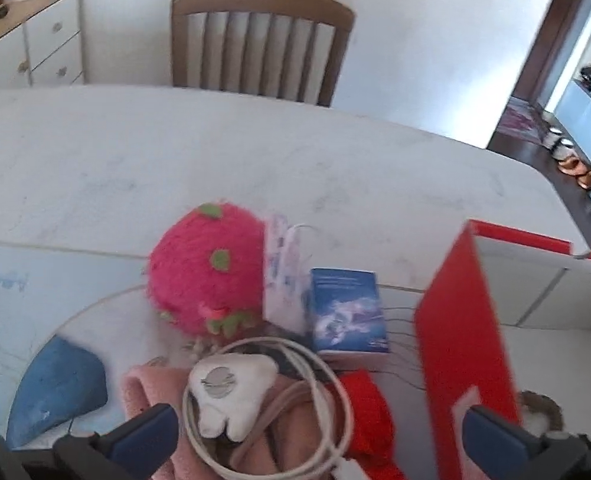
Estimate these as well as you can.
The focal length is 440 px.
Any idea how far the spot at (56, 183) is from the spot at (201, 49)?
[A] 31 inches
[B] 16 inches
A
Next: depth of the spot at (201, 49) minus depth of the spot at (96, 369).
[A] 31 inches
[B] 115 inches
[C] 223 inches
[D] 59 inches
A
Need depth of the spot at (38, 12) from the camera.
[A] 32 inches
[B] 45 inches
A
How far is it from the spot at (289, 129) over to the spot at (96, 369)?
[A] 68 inches
[B] 14 inches
[C] 40 inches
[D] 24 inches
B
Is the spot at (56, 183) nearer to the camera than the spot at (179, 55), or the other way round?
[A] the spot at (56, 183)
[B] the spot at (179, 55)
A
